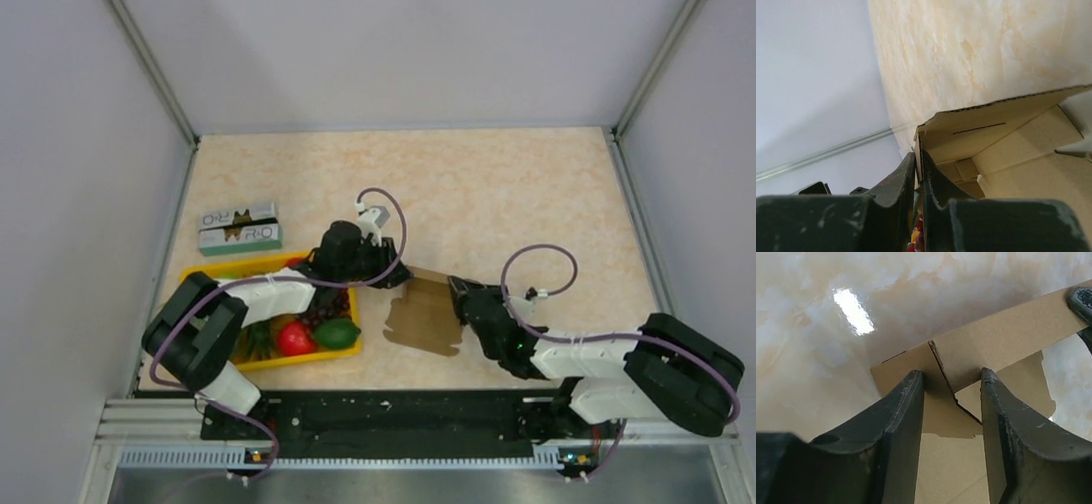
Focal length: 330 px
is the gripper right of the box seen at (x=1012, y=335)
no
With 1.7 in more along my pointing direction, would I still be short of the box seen at (x=1012, y=335)?
no
